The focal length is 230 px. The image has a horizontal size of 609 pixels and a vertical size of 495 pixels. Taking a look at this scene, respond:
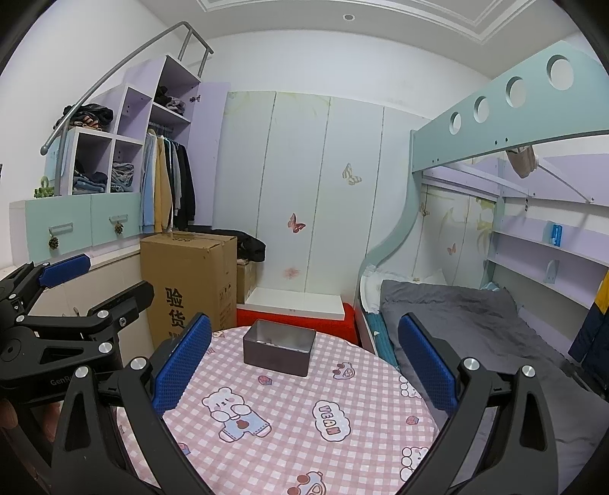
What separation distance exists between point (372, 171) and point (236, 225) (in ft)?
3.396

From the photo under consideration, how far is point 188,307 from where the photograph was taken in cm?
101.6

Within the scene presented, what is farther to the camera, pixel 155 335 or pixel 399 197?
pixel 399 197

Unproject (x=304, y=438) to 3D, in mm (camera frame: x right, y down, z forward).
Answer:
(2, 301, 282)

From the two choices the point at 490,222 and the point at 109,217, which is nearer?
the point at 109,217

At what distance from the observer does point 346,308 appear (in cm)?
162.6

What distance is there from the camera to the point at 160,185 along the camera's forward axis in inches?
44.61

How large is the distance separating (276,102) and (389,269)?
146.6cm

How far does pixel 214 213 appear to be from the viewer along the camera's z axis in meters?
1.642

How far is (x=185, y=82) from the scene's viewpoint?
1.300m

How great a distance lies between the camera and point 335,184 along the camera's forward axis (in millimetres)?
1561

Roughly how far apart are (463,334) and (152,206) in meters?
1.778

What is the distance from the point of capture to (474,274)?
5.216ft

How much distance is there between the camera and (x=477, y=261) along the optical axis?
157.0 centimetres

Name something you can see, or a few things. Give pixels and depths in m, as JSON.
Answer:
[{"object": "tall cardboard carton", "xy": [190, 282], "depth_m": 0.985}, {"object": "grey blanket", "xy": [476, 324], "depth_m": 1.005}, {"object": "round table", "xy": [297, 434], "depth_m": 0.289}, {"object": "dark grey open metal box", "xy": [280, 348], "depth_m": 0.435}]

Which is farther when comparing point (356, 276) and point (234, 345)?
point (356, 276)

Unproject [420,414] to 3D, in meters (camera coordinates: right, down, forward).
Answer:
(0.221, 0.316, 0.323)

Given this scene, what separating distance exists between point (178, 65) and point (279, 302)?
1753 millimetres
